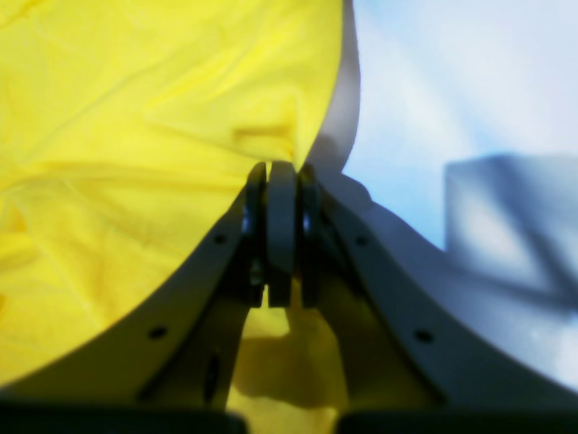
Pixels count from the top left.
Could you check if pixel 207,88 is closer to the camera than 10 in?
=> Yes.
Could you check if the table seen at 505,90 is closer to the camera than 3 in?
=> No.
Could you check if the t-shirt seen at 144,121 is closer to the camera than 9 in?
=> Yes.
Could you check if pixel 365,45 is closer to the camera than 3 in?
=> No.
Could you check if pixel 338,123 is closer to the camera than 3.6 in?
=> No.
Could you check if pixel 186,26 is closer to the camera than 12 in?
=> Yes.
